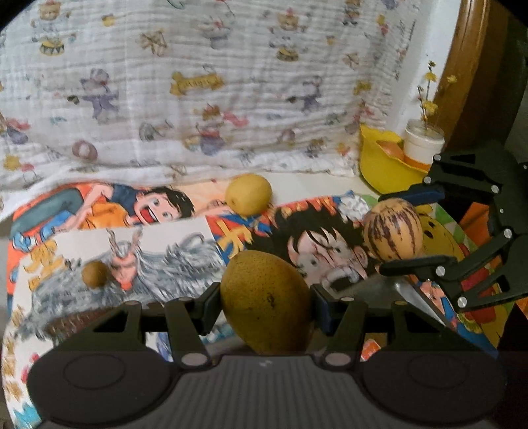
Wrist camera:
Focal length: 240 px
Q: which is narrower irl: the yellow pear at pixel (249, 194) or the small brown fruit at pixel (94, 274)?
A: the small brown fruit
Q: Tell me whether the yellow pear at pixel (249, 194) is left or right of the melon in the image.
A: left
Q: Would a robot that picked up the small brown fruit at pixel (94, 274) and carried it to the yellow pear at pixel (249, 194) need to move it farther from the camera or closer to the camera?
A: farther
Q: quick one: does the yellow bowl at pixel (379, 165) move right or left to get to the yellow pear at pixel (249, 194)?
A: left
